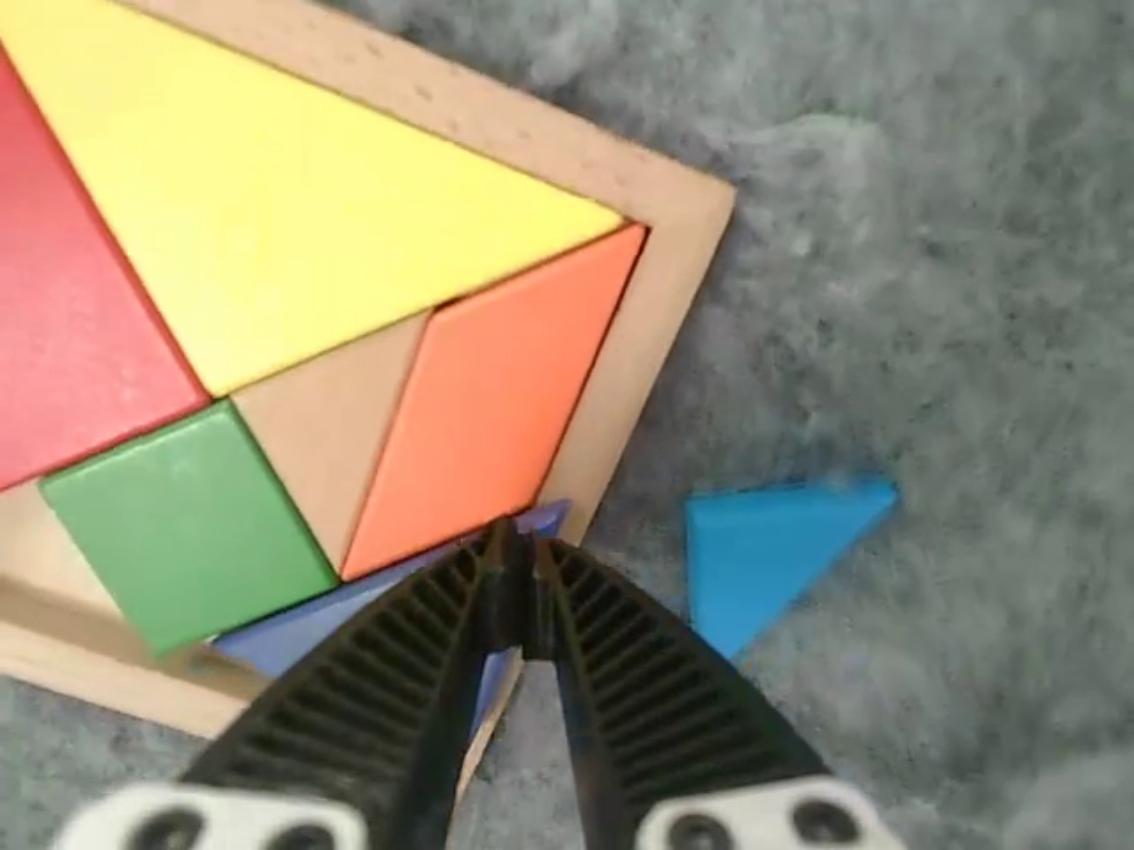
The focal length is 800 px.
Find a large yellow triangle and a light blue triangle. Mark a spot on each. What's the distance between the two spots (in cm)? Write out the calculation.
Large yellow triangle: pixel (286, 220), depth ≈ 12.0 cm
Light blue triangle: pixel (757, 544), depth ≈ 13.7 cm
Offset across the image ≈ 9.0 cm
Depth offset = 13.7 − 12.0 = 1.7 cm
Straight-line distance = √(offset across the image² + depth offset²) = √(9.0² + 1.7²) = 9.2 cm
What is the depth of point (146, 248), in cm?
12.0
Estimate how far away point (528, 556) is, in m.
0.13
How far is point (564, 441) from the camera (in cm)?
13.0
